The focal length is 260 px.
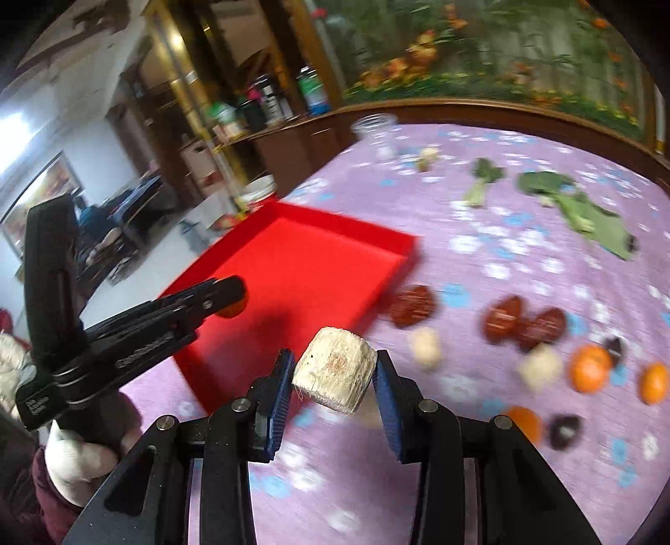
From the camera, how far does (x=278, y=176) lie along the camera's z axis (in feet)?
5.468

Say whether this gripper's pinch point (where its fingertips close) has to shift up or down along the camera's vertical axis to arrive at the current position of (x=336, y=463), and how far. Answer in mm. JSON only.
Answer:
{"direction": "down", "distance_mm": 84}

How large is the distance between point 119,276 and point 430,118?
383.8cm

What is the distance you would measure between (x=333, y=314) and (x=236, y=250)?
0.193m

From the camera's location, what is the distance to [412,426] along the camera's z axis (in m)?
0.070

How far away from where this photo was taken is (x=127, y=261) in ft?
9.041

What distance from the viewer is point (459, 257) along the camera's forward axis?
0.238m

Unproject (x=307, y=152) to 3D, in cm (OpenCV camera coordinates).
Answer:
(-14.2, -82.5, 139.1)

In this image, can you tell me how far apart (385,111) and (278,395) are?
1417 mm

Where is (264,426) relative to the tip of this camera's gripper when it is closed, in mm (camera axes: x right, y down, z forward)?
(-22, 7, -58)

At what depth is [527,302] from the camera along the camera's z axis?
0.586ft

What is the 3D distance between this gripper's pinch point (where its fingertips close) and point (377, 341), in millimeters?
87

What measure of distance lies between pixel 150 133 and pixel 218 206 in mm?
1603

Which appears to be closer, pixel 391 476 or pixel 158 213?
pixel 391 476

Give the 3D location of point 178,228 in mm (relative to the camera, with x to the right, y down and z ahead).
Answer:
(-1992, -791, 2861)

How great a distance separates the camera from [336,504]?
128 millimetres

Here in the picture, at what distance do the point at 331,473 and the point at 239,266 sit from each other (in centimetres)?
27.1

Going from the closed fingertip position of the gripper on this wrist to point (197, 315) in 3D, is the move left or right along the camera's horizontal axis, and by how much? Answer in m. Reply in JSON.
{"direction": "left", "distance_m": 0.074}

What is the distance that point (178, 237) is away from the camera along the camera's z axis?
266.1cm

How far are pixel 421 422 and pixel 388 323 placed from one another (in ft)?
0.480

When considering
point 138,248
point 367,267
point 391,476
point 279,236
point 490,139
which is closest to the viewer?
point 391,476

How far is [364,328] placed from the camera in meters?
0.208

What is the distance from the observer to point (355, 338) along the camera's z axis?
0.105 m

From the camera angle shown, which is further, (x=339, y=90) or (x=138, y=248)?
(x=138, y=248)

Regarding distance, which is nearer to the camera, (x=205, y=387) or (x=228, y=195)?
(x=205, y=387)

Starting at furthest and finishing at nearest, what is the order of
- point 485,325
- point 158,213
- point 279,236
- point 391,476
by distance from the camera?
1. point 158,213
2. point 279,236
3. point 485,325
4. point 391,476

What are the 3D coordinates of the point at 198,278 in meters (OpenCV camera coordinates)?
(-0.180, -0.015, 0.317)
